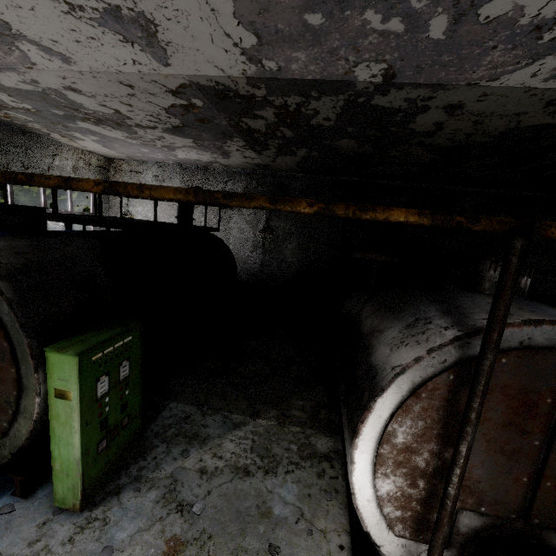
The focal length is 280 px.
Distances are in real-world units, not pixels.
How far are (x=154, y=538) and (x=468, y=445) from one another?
416 centimetres

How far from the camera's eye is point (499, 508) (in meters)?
2.95

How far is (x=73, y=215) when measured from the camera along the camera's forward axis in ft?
25.1

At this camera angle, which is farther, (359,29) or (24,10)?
(24,10)

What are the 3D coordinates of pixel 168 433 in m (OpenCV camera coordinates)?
(-2.21, 3.12, 5.59)

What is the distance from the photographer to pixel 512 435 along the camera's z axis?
2793mm

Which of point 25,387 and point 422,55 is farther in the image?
point 422,55

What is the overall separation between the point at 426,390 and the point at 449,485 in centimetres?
79

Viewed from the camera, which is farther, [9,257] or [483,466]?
[9,257]

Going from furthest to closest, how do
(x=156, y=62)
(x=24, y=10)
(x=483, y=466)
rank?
(x=156, y=62) → (x=24, y=10) → (x=483, y=466)

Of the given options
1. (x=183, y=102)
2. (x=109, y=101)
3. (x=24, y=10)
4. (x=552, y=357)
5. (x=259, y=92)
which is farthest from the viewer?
(x=109, y=101)

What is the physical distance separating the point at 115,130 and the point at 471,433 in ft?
39.7

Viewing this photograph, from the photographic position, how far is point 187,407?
641 cm

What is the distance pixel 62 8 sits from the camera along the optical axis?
3.80 metres

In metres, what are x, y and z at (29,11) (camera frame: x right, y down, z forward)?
(-3.52, -3.78, 3.95)

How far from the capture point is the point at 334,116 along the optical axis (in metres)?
6.45

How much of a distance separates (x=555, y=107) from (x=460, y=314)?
16.1 ft

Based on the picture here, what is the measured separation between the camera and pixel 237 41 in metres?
4.11

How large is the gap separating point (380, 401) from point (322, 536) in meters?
2.65

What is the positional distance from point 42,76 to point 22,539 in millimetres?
8253

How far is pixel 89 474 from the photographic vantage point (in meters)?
4.02

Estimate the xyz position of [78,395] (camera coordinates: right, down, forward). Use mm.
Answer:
(-2604, 1537, 3631)

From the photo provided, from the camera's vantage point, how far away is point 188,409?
6328mm
